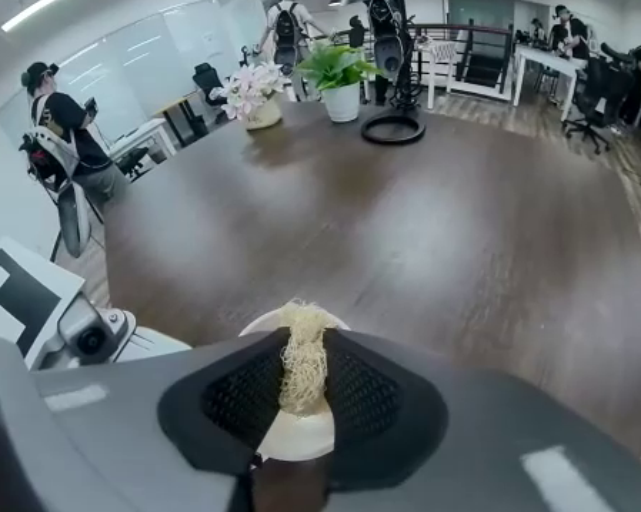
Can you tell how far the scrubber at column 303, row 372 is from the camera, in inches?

Looks like 4.2 in.

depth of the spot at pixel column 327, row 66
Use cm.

Roughly 39.7 cm.

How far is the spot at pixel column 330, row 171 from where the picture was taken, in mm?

Close to 371 mm.

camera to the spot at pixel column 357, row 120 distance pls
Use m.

The camera is 0.493 m from the spot at pixel column 357, row 120.

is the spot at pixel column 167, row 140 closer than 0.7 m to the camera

No.

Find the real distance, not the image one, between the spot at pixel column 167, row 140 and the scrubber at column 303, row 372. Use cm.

Roughly 226.2 cm in a straight line.

